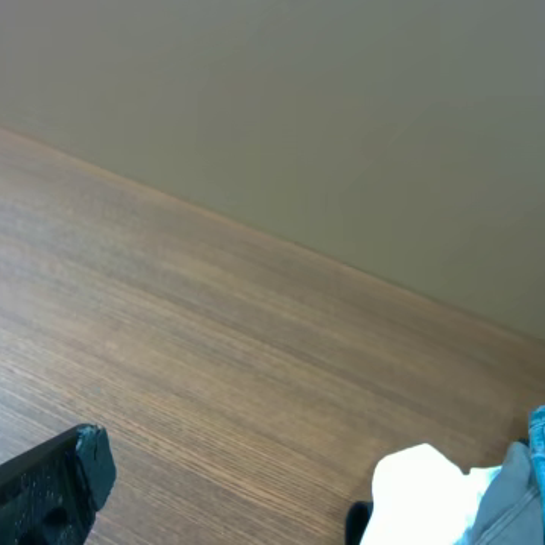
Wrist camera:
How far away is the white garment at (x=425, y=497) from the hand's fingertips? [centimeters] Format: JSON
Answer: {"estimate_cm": 25.3}
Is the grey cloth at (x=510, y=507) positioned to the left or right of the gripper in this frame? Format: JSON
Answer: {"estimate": "right"}
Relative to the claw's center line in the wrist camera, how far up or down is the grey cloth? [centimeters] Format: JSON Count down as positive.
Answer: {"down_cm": 19.7}
